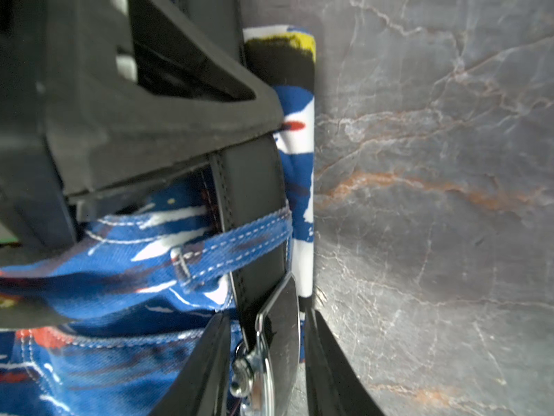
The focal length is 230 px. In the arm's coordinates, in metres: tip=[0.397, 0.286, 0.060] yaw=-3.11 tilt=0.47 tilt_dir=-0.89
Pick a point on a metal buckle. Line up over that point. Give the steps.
Metal buckle: pixel (281, 346)
Where the gripper would land: (264, 338)
Gap right in the picture ≈ 0.005 m
Gap up in the picture ≈ -0.007 m
Picture right, in the arm's axes = (cos(yaw), sin(yaw)) = (cos(-3.11), sin(-3.11)) = (-1.000, -0.032)
Picture up, in the arm's axes = (-sin(yaw), cos(yaw)) = (0.032, -1.000)
Move = gap right × picture right + gap up × picture up = 0.005 × (-1.000, -0.032) + (-0.007) × (0.032, -1.000) = (-0.005, 0.007) m
Target = tip + move = (0.397, 0.286) + (-0.005, 0.007) = (0.392, 0.293) m
Length of the move = √((-0.005)² + 0.007²) = 0.009 m
Lined up before the move (within 0.02 m)? 0.009 < 0.02, so yes
